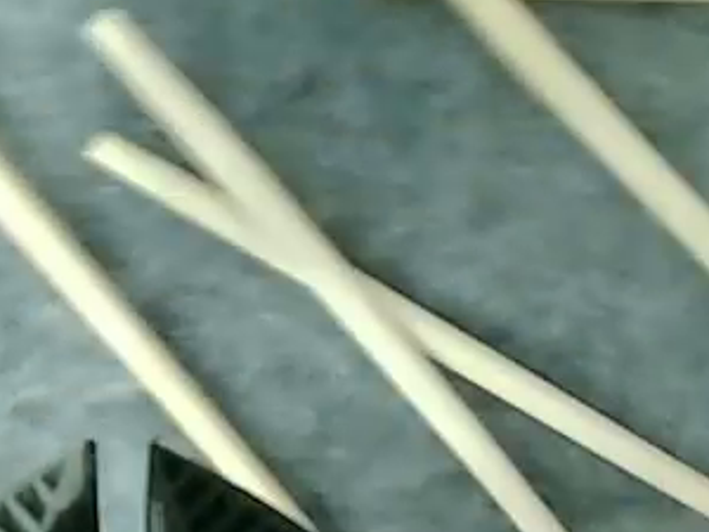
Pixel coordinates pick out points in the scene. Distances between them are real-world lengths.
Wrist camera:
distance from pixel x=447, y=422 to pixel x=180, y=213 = 2 inches
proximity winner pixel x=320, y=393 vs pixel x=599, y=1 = pixel x=599, y=1
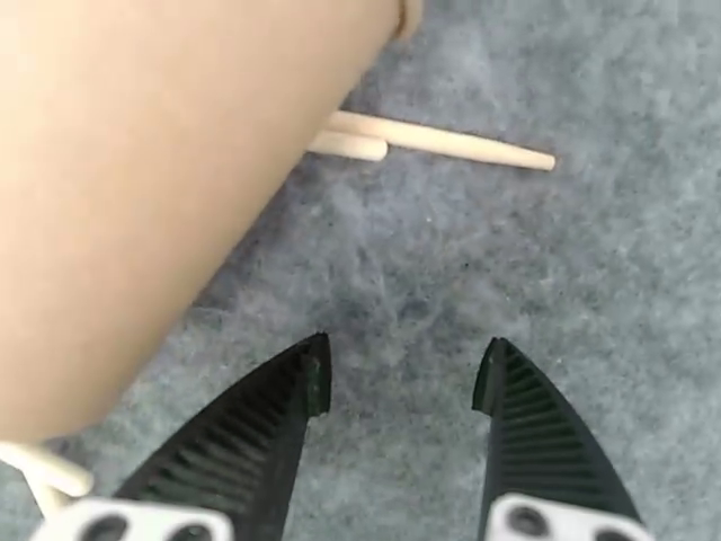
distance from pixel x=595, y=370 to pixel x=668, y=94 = 3 inches
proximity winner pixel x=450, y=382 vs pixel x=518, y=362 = pixel x=518, y=362
